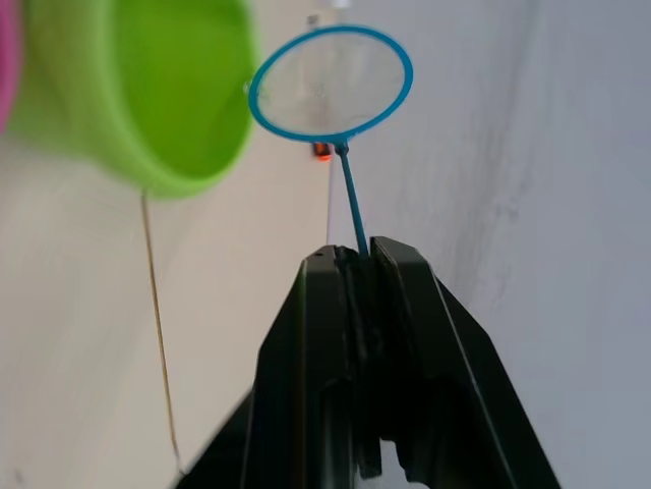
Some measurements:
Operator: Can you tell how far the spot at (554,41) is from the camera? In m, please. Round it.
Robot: About 0.51 meters
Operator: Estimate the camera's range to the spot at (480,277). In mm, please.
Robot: About 641 millimeters
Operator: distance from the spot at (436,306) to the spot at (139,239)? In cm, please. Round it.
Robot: About 24 centimeters
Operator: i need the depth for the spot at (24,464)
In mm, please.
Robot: About 206 millimeters
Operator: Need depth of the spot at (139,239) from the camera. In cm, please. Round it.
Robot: About 26 centimeters
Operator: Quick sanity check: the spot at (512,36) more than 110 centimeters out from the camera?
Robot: Nope
